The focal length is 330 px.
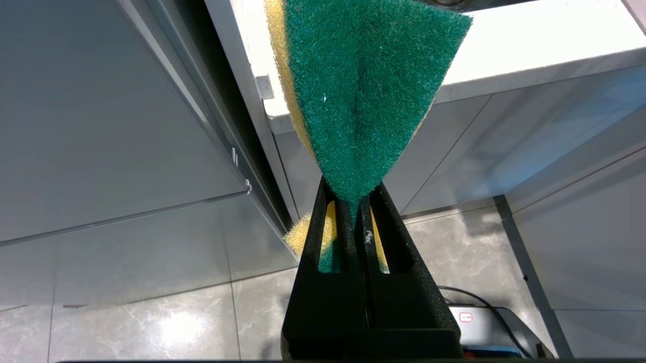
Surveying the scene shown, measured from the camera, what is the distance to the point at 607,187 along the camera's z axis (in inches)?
27.57

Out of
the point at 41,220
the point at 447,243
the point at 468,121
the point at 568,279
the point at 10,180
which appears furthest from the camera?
the point at 447,243

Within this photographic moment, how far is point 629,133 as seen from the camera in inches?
24.53

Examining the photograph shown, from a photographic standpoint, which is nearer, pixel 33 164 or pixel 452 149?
pixel 33 164

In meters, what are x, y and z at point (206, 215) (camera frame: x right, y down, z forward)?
(-0.157, 0.041, 0.438)

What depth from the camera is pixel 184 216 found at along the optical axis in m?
0.426

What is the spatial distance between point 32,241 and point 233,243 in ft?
0.946

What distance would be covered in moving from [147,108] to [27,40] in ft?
0.233

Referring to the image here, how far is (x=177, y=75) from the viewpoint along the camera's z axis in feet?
0.706

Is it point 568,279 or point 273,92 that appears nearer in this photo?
point 273,92

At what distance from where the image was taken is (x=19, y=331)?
1040 millimetres

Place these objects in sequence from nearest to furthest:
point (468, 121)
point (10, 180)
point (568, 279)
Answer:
point (10, 180) < point (468, 121) < point (568, 279)

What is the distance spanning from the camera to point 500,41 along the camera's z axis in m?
0.381

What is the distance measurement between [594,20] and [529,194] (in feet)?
2.246

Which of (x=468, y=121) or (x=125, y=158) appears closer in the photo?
(x=125, y=158)

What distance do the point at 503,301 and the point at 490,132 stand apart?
754 mm

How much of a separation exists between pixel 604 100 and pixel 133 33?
0.675 meters

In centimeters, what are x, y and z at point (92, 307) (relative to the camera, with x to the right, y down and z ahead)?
(-75.7, 40.5, 106.3)

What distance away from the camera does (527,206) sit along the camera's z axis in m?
0.990

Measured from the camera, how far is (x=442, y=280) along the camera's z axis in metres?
1.103

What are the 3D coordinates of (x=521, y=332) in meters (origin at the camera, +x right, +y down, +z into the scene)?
(0.506, 0.379, 0.828)

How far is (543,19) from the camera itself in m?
0.394

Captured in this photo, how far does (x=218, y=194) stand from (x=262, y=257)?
445 mm
